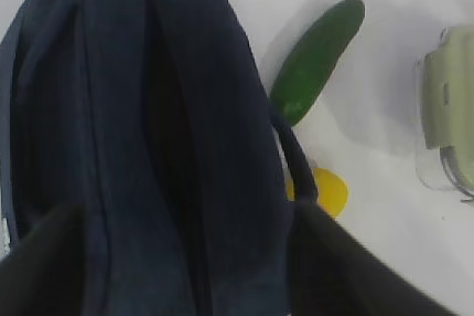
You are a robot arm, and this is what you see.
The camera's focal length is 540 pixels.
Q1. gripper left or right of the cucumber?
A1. left

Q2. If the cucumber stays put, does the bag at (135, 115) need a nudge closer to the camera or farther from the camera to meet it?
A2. farther

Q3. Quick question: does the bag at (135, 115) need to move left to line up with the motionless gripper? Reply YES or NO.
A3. NO.

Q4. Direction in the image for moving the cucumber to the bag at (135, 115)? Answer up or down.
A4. down

